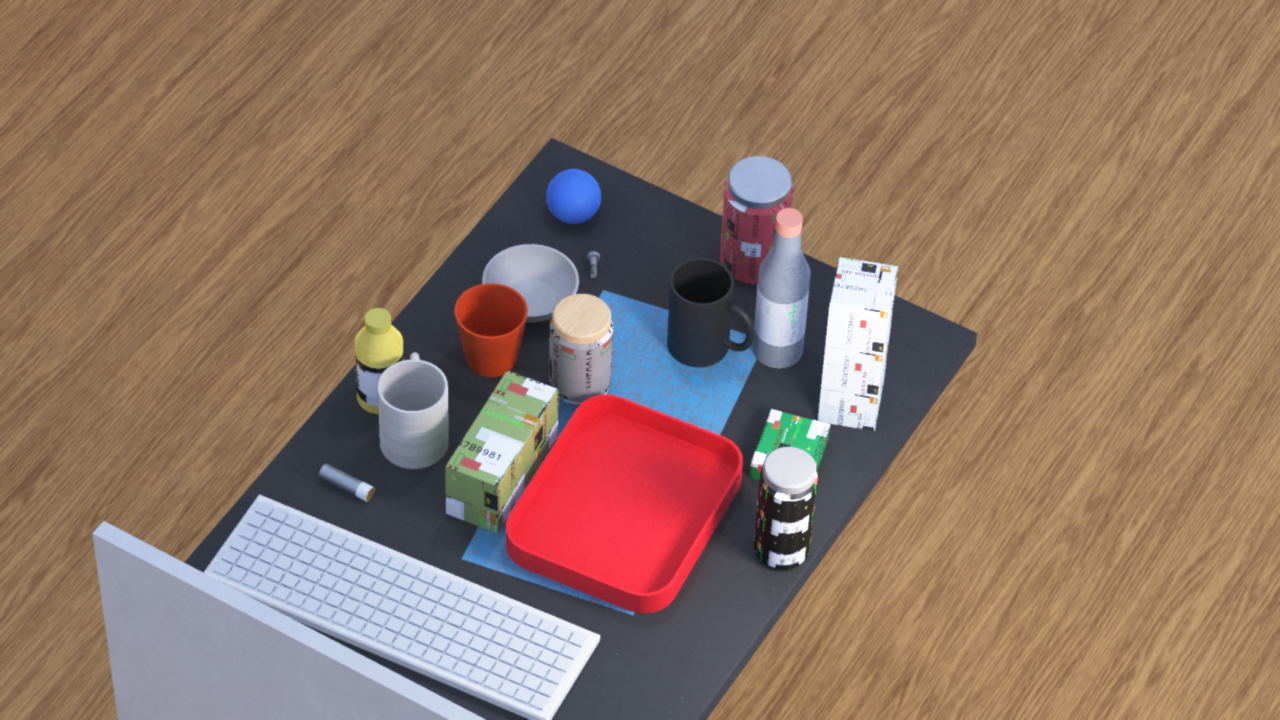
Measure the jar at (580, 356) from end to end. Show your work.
True size: about 13.5 cm
Edge pixels: (579, 404), (582, 294)
Size in the image = sqrt((582 - 579)^2 + (404 - 294)^2) = 110 px
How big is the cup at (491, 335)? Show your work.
True size: about 10.9 cm
Edge pixels: (491, 283), (491, 376)
Size in the image = 376 - 283 = 93 px
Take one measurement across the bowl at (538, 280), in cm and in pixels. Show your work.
True size: about 9.2 cm
Edge pixels: (503, 250), (560, 300)
Size in the image = sqrt((560 - 503)^2 + (300 - 250)^2) = 76 px
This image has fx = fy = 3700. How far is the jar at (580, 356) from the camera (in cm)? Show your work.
Distance from the camera = focal length * true size / size in the image = 3700 * 13.5 / 110 = 454.1 cm
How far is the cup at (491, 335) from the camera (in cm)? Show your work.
Distance from the camera = focal length * true size / size in the image = 3700 * 10.9 / 93 = 433.7 cm
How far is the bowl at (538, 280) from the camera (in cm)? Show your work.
Distance from the camera = focal length * true size / size in the image = 3700 * 9.2 / 76 = 447.9 cm
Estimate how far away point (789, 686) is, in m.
4.98
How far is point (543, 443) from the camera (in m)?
4.26
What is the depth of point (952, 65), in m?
5.75
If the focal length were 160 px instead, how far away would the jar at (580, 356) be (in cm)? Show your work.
Distance from the camera = focal length * true size / size in the image = 160 * 13.5 / 110 = 19.6 cm
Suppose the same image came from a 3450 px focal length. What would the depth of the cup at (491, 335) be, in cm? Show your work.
Distance from the camera = focal length * true size / size in the image = 3450 * 10.9 / 93 = 404.4 cm
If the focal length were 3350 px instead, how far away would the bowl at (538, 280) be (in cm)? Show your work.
Distance from the camera = focal length * true size / size in the image = 3350 * 9.2 / 76 = 405.5 cm
